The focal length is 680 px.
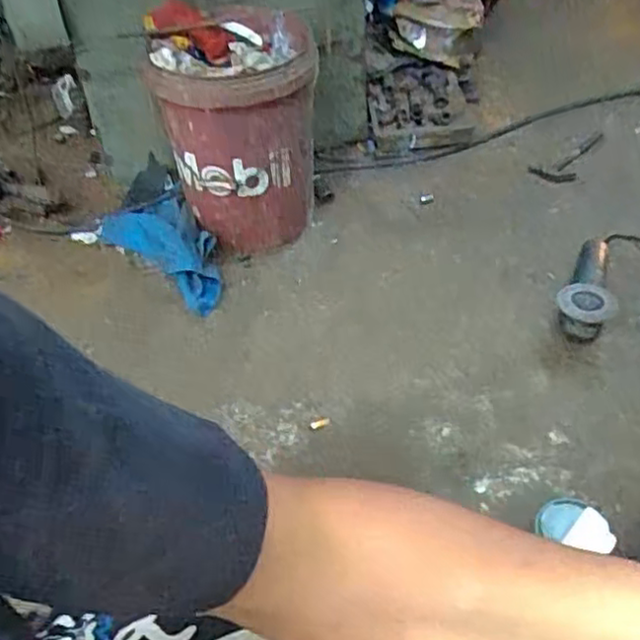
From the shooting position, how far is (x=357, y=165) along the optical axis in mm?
1564

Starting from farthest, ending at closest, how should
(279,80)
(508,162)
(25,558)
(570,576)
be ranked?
(508,162), (279,80), (570,576), (25,558)

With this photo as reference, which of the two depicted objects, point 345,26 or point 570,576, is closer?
point 570,576

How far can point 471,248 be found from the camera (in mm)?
1431

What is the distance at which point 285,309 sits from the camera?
1.282m

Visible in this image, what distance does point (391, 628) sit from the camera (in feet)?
1.022

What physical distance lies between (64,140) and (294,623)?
150.8 cm

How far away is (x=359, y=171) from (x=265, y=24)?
1.445 feet

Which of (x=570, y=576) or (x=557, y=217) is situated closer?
(x=570, y=576)

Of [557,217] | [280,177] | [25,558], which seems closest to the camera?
[25,558]

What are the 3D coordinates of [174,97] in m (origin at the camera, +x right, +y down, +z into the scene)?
(-0.235, -0.360, 1.106)

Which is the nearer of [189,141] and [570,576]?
[570,576]

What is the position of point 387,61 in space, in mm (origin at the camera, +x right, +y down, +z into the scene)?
(171, -658, 1737)

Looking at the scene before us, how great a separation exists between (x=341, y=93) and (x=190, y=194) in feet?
1.899

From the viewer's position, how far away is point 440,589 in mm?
306

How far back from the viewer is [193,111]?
3.617 ft

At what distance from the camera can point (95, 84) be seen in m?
1.294

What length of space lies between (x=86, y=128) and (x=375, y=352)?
0.882 m

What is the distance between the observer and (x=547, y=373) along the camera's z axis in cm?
114.9

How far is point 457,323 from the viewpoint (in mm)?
1259

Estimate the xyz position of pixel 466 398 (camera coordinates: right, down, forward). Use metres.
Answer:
(0.244, 0.131, 1.122)

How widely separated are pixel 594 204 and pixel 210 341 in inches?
35.56

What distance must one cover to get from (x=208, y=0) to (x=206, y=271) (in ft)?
1.616
